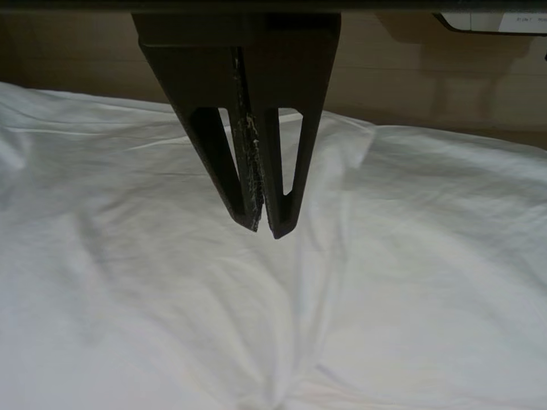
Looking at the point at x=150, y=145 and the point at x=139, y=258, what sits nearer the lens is the point at x=139, y=258.
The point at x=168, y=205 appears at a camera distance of 332 mm.
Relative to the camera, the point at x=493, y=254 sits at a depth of 351 mm.
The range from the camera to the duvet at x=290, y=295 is 330 mm.
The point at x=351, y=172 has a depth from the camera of 370 mm.
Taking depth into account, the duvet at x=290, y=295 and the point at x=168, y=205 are 136 mm apart.
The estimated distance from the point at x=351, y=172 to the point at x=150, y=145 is 205 mm.
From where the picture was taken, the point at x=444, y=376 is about 375 mm away.
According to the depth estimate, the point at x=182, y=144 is 380 mm from the camera.
